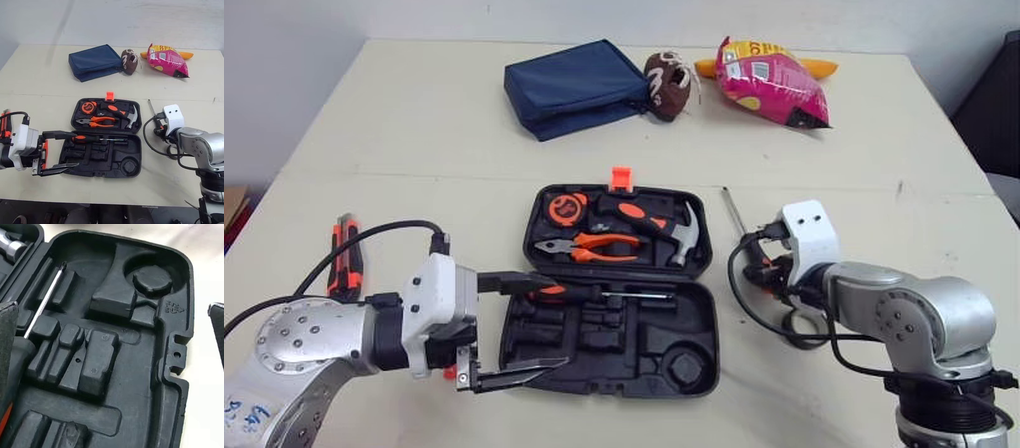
<question>How far away does the spot at pixel (114, 376) sit from the point where this was shot? A rough figure will do.</question>
<answer>~21 centimetres</answer>
<question>Where along the depth axis is the spot at pixel (59, 304), counting from the camera? A rough figure will do.</question>
<answer>~24 centimetres</answer>
<question>Is the spot at pixel (105, 321) set back farther from the camera than the spot at pixel (11, 325)?</question>
<answer>yes</answer>
<question>If I'm looking through this camera, how far away is the spot at pixel (102, 331)? A rough figure will do.</question>
<answer>~21 centimetres</answer>
<question>Say how far the spot at pixel (102, 331) is from the spot at pixel (77, 381). A rough figure will do.</question>
<answer>~4 centimetres</answer>
